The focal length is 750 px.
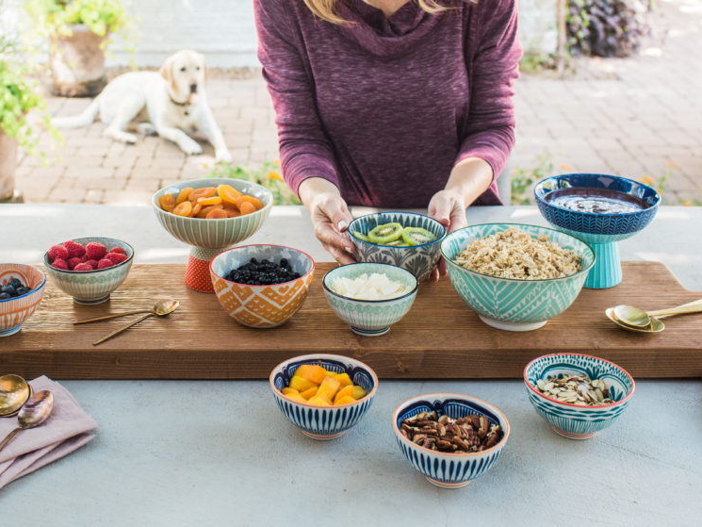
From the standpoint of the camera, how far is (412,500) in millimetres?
1056

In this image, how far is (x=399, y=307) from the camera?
132 cm

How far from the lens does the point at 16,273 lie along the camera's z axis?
1.42m

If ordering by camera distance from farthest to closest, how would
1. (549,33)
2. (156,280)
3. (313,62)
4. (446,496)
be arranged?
(549,33) → (313,62) → (156,280) → (446,496)

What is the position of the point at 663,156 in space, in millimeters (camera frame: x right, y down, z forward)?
(2092, -712, 5009)

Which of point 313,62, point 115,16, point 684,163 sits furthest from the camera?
point 115,16

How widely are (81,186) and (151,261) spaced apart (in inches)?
118

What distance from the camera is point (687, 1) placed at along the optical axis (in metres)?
8.64

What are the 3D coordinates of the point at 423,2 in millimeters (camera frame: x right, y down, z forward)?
(180, -649, 1867)

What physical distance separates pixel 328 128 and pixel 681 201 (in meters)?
2.92

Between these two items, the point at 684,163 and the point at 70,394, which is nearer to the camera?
the point at 70,394

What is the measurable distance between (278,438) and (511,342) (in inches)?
17.8

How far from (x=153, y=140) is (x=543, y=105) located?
10.1ft

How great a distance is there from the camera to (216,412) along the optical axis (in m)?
1.26

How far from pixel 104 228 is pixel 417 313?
951mm

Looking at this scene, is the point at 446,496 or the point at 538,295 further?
the point at 538,295

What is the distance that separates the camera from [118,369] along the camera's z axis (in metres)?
1.34

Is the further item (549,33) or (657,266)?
(549,33)

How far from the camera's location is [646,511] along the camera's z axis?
3.40 ft

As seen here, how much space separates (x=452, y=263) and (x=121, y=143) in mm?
4395

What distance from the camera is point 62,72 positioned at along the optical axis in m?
6.06

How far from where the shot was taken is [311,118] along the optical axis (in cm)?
206

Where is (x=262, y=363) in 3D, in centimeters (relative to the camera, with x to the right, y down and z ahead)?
(-16, 18, 134)
